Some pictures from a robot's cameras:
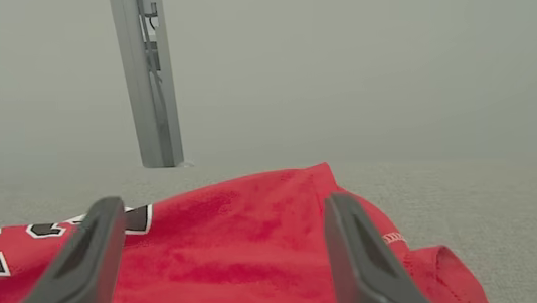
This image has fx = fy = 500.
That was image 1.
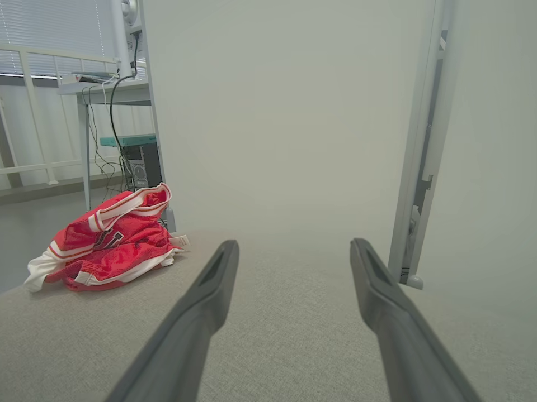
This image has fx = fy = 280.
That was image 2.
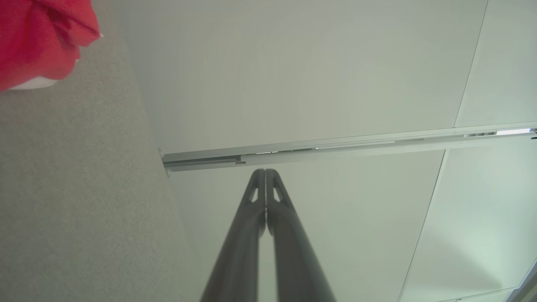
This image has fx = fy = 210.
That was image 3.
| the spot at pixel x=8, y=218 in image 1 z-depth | 40.7 cm. |
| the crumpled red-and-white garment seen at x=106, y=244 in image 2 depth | 45.0 cm. |
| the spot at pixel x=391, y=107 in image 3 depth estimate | 65.0 cm. |
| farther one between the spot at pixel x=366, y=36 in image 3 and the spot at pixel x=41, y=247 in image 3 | The spot at pixel x=366, y=36 in image 3. |
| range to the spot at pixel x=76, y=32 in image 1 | 72.8 cm. |
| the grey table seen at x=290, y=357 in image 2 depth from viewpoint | 27.2 cm. |
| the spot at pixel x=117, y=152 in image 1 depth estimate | 80.7 cm. |
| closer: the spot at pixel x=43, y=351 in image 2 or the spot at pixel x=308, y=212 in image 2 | The spot at pixel x=43, y=351 in image 2. |
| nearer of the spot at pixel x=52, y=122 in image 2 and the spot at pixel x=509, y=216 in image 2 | The spot at pixel x=509, y=216 in image 2. |
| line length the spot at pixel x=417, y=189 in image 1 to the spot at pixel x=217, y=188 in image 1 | 18.6 cm. |
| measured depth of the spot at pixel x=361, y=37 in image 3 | 56.5 cm. |
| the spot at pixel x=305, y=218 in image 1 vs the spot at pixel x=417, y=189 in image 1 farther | The spot at pixel x=417, y=189 in image 1. |
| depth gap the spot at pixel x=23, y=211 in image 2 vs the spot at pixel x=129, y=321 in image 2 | 190.9 cm. |
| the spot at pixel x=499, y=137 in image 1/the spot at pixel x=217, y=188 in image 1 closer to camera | The spot at pixel x=217, y=188 in image 1. |
